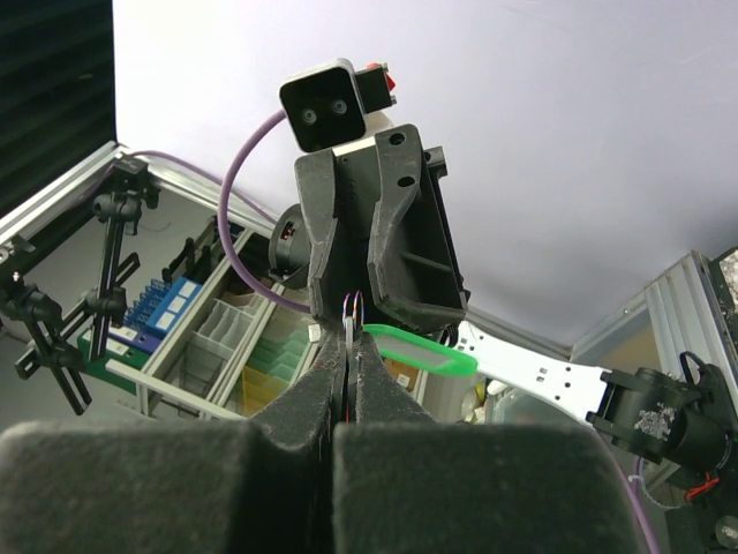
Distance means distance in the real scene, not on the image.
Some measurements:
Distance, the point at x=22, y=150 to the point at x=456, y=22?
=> 8.8 ft.
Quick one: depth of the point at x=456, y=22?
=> 1.7 ft.
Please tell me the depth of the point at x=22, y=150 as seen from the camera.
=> 7.7 ft.
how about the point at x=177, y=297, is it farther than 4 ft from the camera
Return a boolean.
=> True
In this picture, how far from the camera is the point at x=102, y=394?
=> 7.2 ft.
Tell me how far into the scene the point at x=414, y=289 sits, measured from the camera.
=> 0.6 ft.
